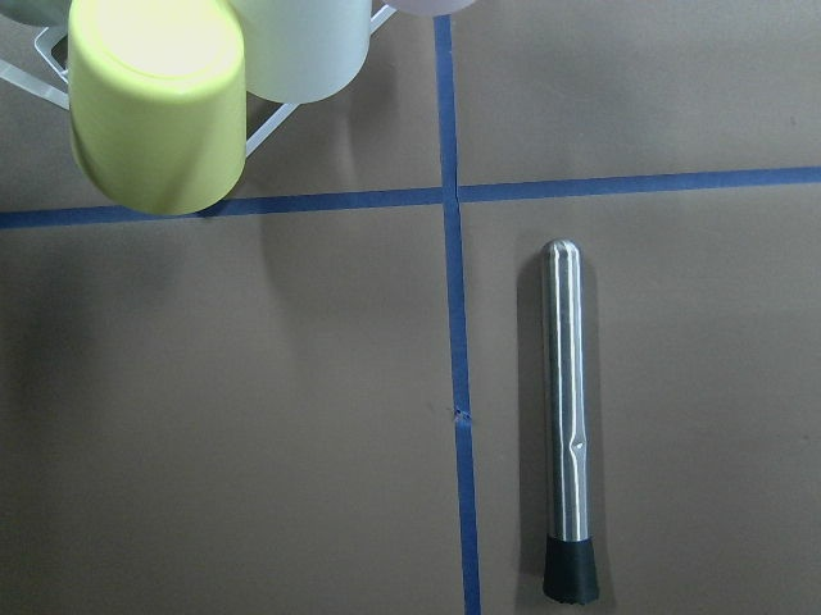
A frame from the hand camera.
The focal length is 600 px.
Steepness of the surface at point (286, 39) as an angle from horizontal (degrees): 71°
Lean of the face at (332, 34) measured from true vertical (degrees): 11°
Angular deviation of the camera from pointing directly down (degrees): 2°
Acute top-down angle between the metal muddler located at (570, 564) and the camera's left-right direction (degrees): 90°
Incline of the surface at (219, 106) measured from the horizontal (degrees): 86°
